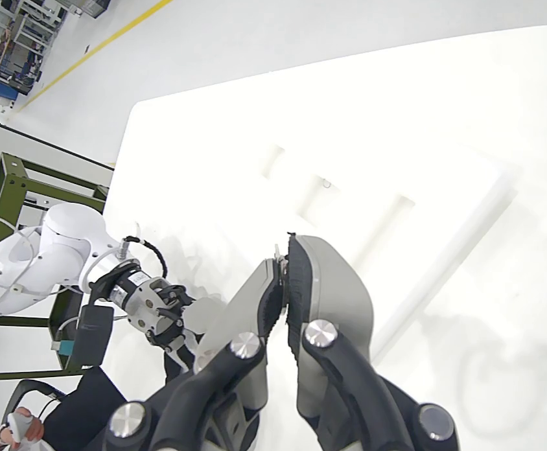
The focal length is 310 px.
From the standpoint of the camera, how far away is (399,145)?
286 mm

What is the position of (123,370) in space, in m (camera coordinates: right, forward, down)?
(-0.300, 0.591, 0.286)

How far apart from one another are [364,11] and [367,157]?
1.273m

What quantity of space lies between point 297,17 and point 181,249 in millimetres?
1458

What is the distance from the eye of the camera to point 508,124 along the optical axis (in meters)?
0.257

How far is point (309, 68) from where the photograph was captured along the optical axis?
44.4cm

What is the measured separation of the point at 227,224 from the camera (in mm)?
414

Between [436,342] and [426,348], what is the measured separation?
10 millimetres

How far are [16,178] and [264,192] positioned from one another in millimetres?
909

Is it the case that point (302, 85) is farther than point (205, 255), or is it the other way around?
point (205, 255)

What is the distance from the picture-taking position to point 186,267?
1.725 feet

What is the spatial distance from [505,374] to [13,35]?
685.4 centimetres

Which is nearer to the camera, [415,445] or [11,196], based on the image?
[415,445]

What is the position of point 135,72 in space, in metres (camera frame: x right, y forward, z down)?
(-1.142, 2.713, -1.242)

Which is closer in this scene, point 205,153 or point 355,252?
point 355,252

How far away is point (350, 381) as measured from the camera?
70mm

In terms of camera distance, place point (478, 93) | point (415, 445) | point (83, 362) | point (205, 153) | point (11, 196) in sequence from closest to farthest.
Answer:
1. point (415, 445)
2. point (478, 93)
3. point (83, 362)
4. point (205, 153)
5. point (11, 196)

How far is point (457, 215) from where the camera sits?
0.232 metres

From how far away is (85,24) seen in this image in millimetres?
4436

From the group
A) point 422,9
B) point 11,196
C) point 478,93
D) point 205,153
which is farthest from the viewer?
point 422,9

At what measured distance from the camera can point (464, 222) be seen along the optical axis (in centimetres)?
22.7

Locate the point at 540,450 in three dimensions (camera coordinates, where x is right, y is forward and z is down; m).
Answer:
(0.194, 0.183, 0.162)

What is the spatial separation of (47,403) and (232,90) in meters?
1.012
